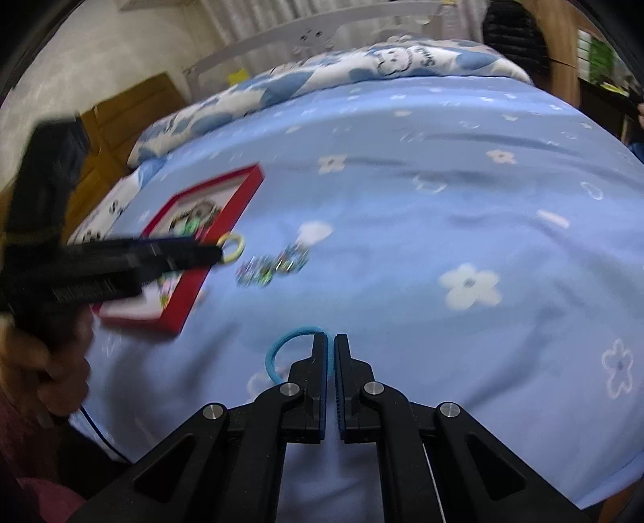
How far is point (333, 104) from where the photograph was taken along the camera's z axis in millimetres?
564

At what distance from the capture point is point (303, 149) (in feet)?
1.271

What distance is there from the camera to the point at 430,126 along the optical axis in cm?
33.8

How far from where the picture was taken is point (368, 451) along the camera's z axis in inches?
3.97

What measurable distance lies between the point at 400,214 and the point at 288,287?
0.119 m

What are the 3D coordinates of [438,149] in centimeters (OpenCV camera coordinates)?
(15.3, -17.4, 28.2)

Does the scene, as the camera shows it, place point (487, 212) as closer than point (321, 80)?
Yes

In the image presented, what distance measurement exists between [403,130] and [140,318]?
1.456ft

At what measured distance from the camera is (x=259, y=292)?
0.202 meters

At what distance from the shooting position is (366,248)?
0.199 m

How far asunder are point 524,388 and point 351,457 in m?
0.099

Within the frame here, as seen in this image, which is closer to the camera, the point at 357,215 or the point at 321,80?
the point at 357,215

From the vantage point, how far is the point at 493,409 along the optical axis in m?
0.092

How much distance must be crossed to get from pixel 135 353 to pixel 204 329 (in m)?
0.101

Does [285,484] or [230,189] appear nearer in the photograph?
[285,484]

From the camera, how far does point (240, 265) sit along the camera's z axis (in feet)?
0.766

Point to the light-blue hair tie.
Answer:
(281, 342)

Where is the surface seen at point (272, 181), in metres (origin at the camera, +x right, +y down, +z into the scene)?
(-0.079, -0.140, 0.340)
